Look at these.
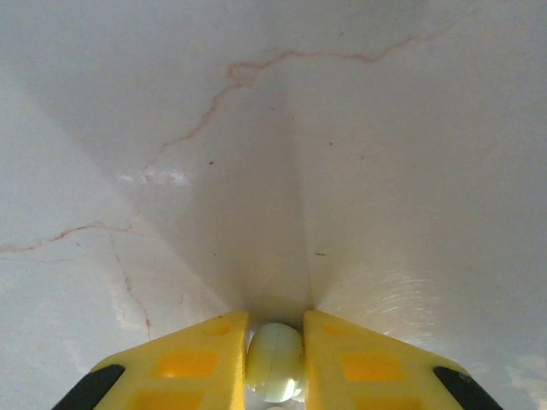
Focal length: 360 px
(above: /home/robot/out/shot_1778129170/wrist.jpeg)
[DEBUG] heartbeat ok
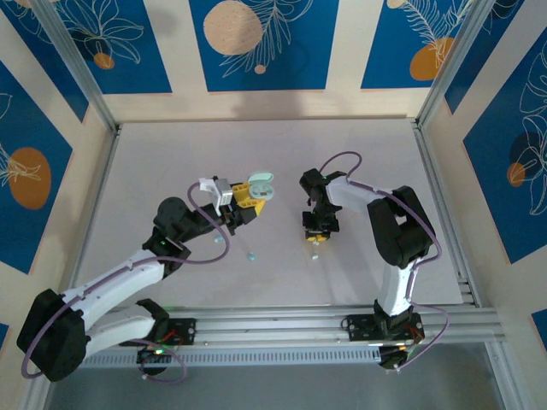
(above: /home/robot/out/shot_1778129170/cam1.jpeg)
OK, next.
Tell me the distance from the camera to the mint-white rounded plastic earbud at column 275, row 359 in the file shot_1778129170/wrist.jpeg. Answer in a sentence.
Its depth is about 8.7 cm.

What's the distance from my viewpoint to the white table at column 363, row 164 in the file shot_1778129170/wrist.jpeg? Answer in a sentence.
I'd say 6.4 cm.

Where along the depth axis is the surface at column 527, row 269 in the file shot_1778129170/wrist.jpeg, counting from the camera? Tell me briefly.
Somewhere near 7.3 cm.

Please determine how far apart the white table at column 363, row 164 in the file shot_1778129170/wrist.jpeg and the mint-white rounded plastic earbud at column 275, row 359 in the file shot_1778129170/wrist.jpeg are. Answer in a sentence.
It comes to 5.3 cm.

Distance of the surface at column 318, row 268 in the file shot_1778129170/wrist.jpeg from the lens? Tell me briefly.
Maybe 8.0 cm.

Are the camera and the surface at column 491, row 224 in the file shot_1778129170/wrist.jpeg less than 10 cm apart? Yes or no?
Yes.

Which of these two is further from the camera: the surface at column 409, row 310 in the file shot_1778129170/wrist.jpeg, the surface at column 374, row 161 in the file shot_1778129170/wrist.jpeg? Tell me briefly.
The surface at column 409, row 310 in the file shot_1778129170/wrist.jpeg.

